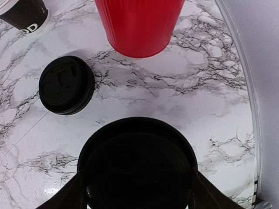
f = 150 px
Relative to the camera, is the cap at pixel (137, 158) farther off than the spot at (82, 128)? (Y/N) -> N
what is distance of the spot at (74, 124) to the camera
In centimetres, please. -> Around 20.9 centimetres
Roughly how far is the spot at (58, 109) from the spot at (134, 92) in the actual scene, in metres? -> Around 0.110 metres
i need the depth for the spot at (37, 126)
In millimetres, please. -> Around 209 millimetres
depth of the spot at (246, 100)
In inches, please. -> Around 8.4 inches
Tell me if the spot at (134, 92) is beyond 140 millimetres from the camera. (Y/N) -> Y
